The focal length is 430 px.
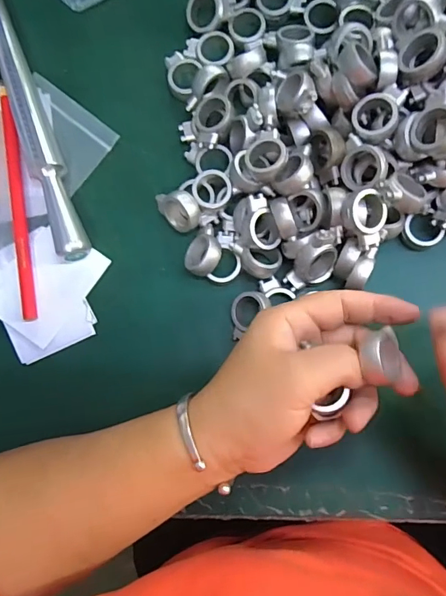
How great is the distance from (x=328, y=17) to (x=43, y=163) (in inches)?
8.57

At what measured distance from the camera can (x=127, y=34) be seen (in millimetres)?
323

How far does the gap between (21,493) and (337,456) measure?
0.180 metres

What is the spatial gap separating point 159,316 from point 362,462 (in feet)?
0.537

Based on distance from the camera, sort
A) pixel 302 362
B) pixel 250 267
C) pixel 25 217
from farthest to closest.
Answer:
pixel 25 217
pixel 250 267
pixel 302 362

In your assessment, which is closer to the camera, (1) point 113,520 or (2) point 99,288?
(1) point 113,520

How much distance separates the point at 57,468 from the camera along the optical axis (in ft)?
0.705

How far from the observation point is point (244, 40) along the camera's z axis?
0.310 metres

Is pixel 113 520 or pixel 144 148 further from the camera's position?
pixel 144 148

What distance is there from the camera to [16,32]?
1.069 feet

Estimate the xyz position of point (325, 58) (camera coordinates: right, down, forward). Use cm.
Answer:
(6.4, -14.9, 28.1)

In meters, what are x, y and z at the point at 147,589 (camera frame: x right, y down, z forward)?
(-0.037, 0.144, 0.204)

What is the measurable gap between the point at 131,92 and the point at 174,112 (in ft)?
0.115

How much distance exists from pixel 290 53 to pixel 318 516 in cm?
29.4

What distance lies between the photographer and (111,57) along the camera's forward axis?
32.2cm

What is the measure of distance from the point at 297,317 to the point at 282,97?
0.151 m

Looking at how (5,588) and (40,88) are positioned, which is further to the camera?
(40,88)

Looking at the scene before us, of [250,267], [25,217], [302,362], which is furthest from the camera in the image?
[25,217]

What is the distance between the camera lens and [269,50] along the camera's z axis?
0.306 m

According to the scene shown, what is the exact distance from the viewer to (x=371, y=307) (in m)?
0.230

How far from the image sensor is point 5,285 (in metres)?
0.295

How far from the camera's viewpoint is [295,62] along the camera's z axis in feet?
0.941

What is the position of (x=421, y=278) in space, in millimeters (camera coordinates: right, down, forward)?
(129, -12, 280)
